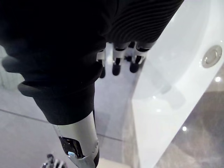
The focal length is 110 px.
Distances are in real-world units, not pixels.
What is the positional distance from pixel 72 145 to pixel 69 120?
0.022m

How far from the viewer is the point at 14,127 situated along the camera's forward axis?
73.2 cm

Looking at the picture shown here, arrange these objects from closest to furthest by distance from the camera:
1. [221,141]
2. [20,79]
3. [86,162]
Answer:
[86,162] < [221,141] < [20,79]

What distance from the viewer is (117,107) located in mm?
619

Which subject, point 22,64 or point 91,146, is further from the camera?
point 91,146

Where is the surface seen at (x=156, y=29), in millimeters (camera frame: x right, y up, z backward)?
(32, 40, -72)

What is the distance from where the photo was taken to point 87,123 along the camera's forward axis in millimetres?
70

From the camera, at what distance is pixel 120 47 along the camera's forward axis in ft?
0.323

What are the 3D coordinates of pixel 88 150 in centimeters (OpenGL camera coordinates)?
(-1.6, -4.7, -8.0)

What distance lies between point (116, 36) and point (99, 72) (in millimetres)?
31

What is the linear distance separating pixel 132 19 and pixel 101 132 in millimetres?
732

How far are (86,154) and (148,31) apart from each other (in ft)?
0.330

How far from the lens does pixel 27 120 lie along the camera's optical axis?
27.71 inches

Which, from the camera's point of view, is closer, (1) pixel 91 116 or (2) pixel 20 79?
(1) pixel 91 116

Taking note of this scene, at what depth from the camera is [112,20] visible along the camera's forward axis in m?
0.052

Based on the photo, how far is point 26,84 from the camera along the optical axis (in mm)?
55

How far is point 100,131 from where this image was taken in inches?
27.90

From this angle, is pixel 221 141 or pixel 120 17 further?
pixel 221 141

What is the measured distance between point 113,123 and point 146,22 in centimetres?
65.6

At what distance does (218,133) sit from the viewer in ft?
0.575

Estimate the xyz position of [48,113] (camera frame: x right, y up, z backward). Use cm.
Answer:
(-3.6, -1.5, -6.2)

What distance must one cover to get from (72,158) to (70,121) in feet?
0.129

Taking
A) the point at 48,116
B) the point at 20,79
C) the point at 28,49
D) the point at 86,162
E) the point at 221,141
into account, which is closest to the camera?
the point at 28,49
